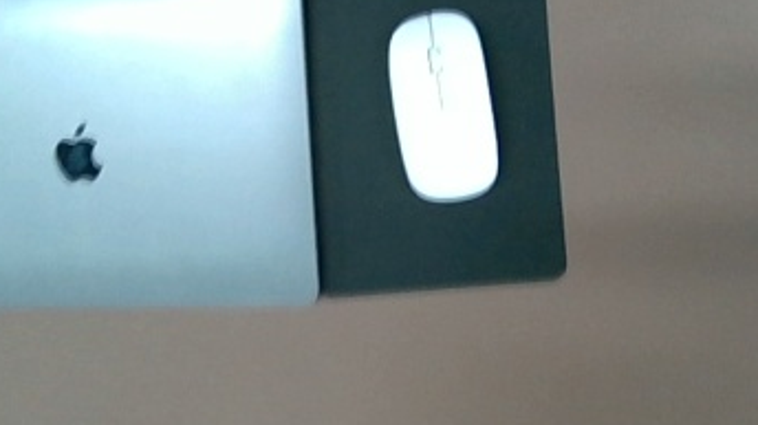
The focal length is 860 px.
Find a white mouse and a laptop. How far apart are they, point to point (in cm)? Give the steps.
White mouse: pixel (444, 120), depth ≈ 52.0 cm
Laptop: pixel (67, 144), depth ≈ 54.1 cm
Offset across the image ≈ 24.0 cm
Depth offset = 54.1 - 52.0 = 2.1 cm
Distance = √(offset across the image² + depth offset²) = √(24.0² + 2.1²) = 24.1 cm
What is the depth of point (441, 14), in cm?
51.8
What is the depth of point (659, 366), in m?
0.557
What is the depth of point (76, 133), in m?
0.539
